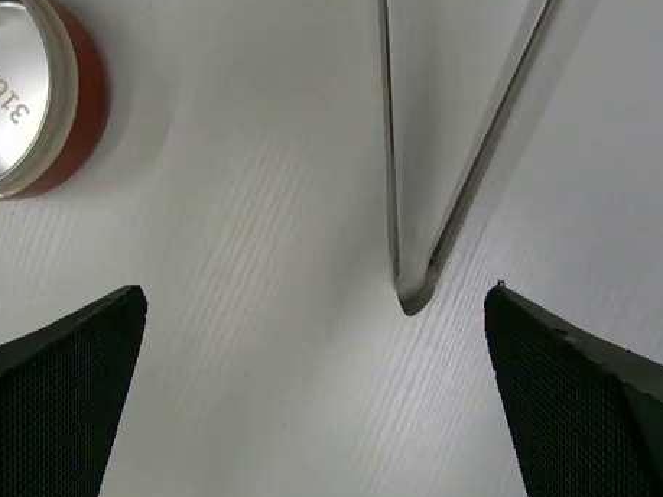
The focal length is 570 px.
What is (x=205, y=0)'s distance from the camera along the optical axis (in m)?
0.294

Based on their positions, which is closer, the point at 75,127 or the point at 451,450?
the point at 75,127

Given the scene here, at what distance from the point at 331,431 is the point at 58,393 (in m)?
0.228

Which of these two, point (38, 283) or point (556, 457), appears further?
point (38, 283)

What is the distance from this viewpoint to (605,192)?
0.287 metres

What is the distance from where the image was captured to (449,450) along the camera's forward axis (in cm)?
30.8

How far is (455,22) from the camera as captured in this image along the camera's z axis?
0.931 ft

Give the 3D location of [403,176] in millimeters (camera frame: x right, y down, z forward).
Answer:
(38, -37, 294)

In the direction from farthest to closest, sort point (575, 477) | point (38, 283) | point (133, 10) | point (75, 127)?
point (38, 283) → point (133, 10) → point (75, 127) → point (575, 477)

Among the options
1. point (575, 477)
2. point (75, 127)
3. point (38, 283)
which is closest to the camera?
point (575, 477)

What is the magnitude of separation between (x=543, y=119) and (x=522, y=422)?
0.661ft

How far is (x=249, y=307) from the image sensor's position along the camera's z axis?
309 mm

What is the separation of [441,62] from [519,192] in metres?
0.078

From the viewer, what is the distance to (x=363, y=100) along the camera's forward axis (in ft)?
0.959

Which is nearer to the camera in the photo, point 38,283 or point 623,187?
point 623,187

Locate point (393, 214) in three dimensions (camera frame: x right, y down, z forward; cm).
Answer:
(3.2, -1.8, 29.7)

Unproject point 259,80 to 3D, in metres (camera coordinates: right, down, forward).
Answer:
(-0.038, -0.089, 0.296)

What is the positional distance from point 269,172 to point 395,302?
9.6 cm

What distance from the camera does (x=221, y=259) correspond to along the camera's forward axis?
30.8 cm

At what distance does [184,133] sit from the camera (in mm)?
302

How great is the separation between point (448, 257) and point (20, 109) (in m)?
0.246

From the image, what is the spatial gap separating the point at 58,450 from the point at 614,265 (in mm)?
271

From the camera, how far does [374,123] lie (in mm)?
293
